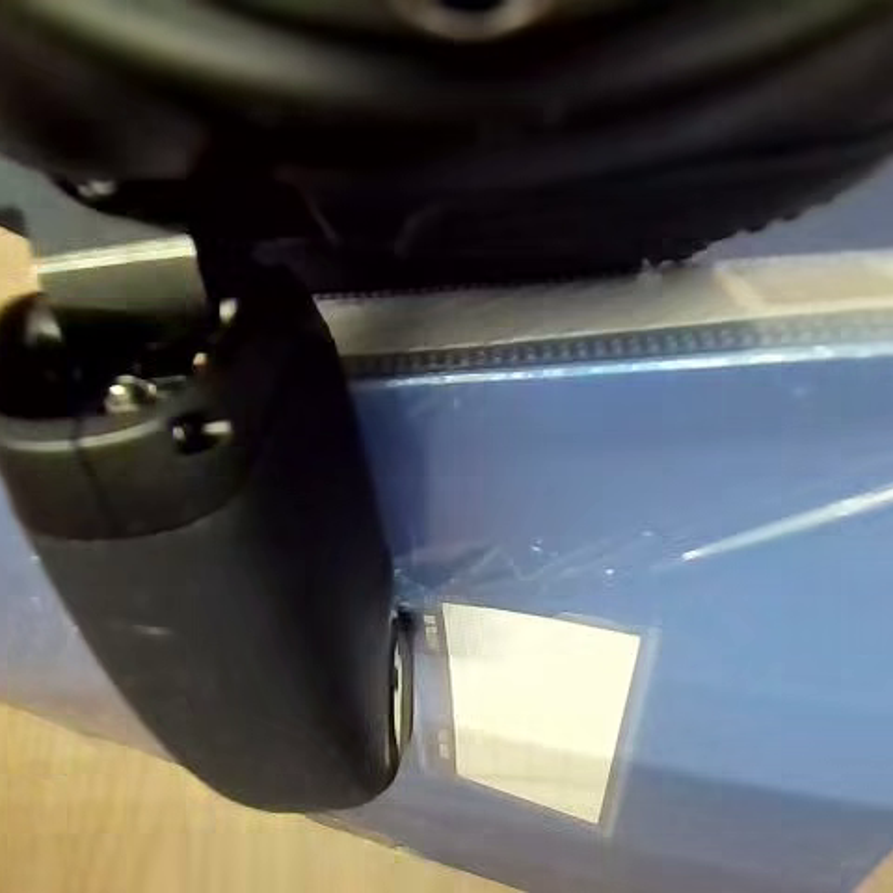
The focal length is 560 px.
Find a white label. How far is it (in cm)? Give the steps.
Location: (538, 709)
Endpoints: (452, 696), (619, 730)
Apparent span = √((619 - 452)² + (730 - 696)²) = 170 px
Real span ≈ 3.4 cm
Depth = focal length · real span / apparent span = 560 · 3.4 / 170 = 11.2 cm
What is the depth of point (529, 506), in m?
0.075
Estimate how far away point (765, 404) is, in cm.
6.1
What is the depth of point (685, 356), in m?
0.059
